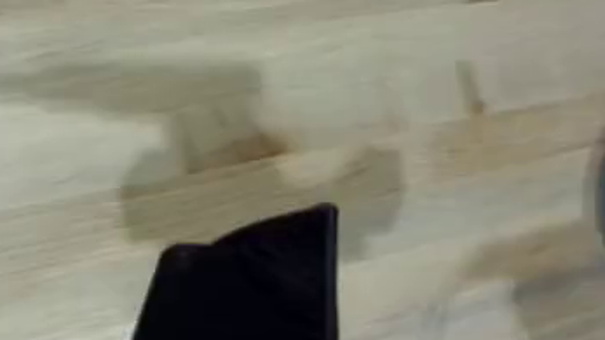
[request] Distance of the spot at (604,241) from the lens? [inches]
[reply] 21.3
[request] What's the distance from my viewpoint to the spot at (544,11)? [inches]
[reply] 20.4
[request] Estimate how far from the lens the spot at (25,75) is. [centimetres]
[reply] 42.1
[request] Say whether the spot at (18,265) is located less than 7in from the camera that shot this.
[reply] no
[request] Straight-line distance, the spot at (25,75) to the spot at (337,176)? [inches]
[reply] 8.7
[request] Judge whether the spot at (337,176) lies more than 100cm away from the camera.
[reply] no
